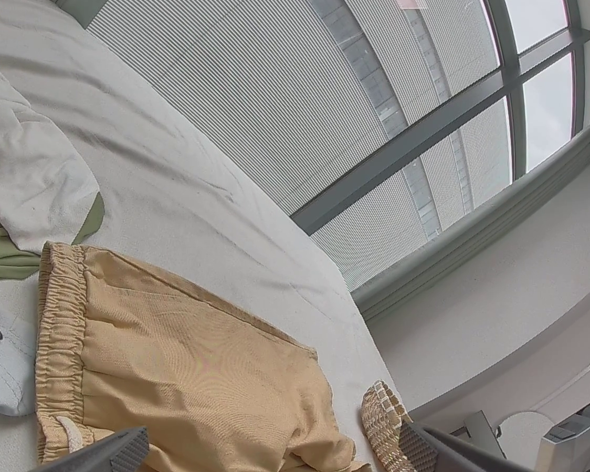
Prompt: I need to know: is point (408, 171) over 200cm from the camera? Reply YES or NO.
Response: NO

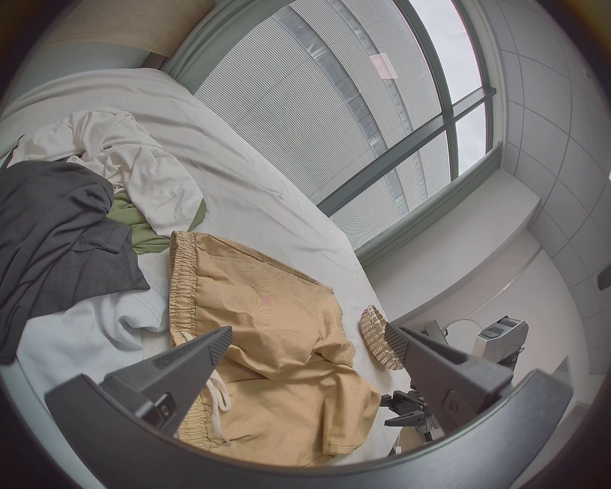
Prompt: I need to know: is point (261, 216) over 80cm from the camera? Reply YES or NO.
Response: NO

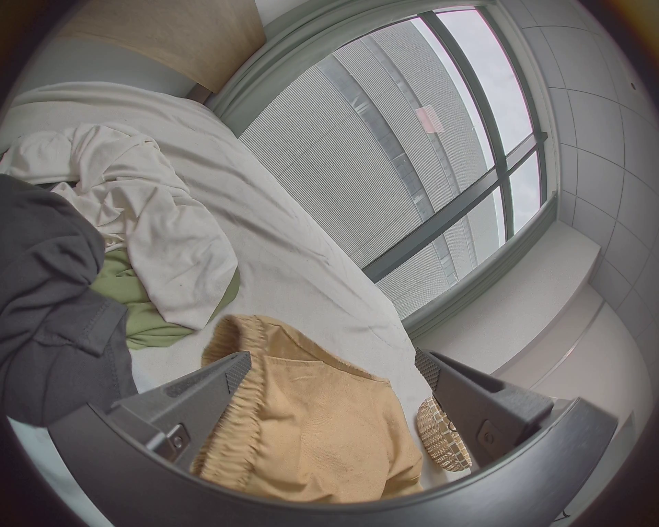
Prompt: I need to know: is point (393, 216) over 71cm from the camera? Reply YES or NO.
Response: YES

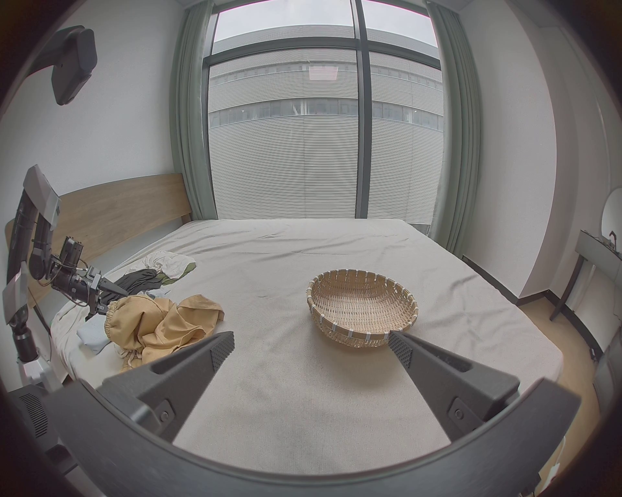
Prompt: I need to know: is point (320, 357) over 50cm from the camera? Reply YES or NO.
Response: NO

